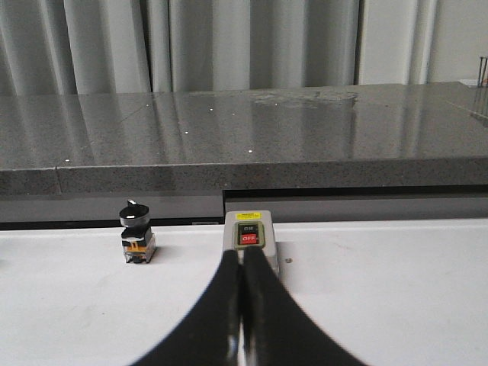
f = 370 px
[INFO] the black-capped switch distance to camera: 44.5 centimeters
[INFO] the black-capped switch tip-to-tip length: 7.5 centimeters
